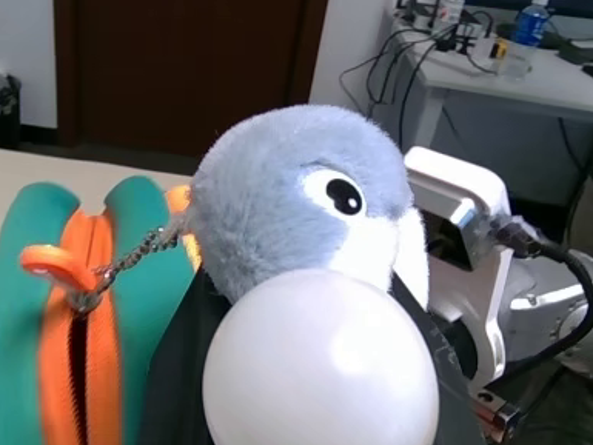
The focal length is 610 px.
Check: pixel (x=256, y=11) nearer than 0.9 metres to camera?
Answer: No
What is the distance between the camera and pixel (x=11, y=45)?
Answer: Approx. 2.27 metres
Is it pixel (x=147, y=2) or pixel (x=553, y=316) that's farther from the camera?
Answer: Pixel (x=147, y=2)
